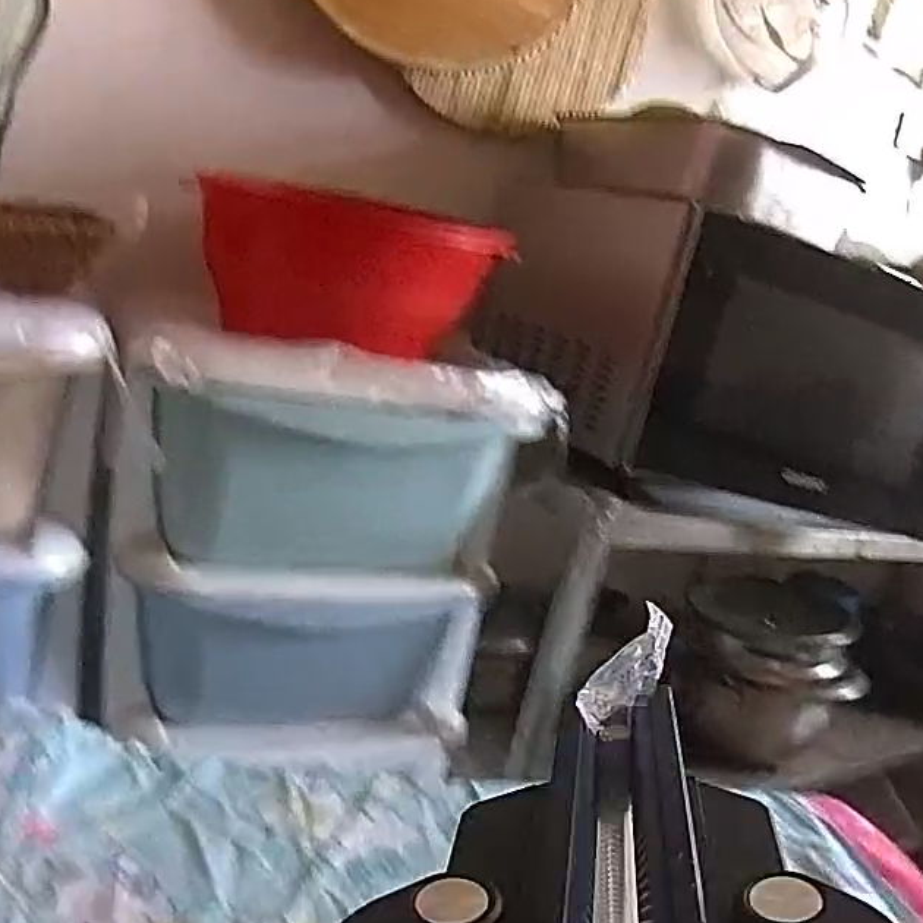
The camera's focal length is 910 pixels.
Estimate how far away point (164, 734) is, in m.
0.696
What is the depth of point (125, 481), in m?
0.634
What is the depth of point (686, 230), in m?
0.785
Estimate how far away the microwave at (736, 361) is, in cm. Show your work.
Physical size ~ 25.0 cm
Opposite edges: (696, 483), (780, 232)
Size in pixels = sqrt((780 - 696)**2 + (483 - 232)**2) = 265 px
Depth = focal length * physical size / size in pixels = 910 * 25.0 / 265 = 85.8 cm
